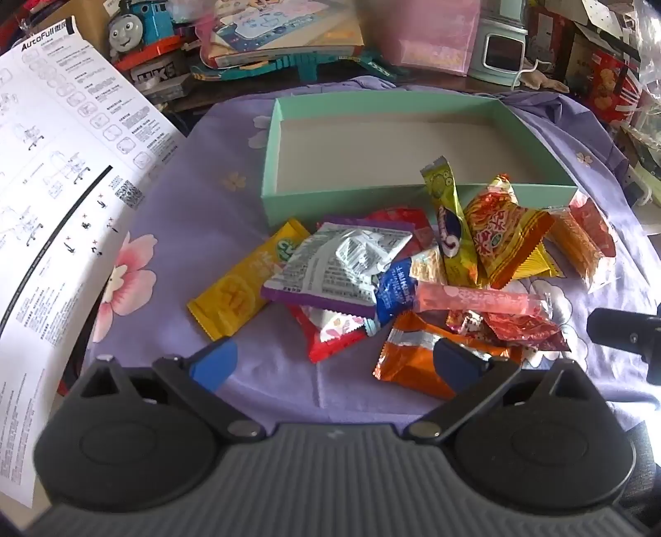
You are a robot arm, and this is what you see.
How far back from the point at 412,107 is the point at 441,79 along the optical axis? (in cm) 14.7
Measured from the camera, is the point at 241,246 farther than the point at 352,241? yes
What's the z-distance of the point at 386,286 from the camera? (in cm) 24.8
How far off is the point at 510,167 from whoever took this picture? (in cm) 38.6
